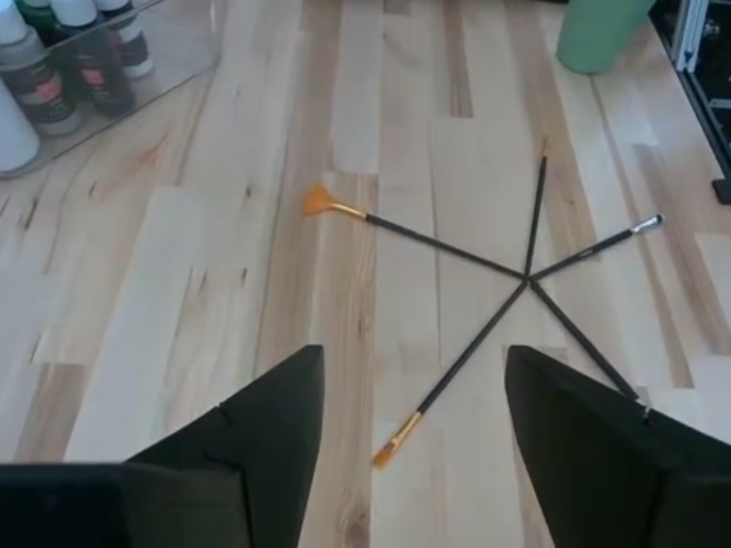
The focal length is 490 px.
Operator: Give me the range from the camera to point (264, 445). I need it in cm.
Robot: About 6.3cm.
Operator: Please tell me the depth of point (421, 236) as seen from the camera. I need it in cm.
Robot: 37.7cm.
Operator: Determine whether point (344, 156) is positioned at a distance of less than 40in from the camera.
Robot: Yes.
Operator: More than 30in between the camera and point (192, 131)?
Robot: No.
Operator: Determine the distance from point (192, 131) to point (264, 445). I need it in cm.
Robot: Straight line: 41.0cm.
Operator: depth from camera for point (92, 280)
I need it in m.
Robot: The depth is 0.341m.
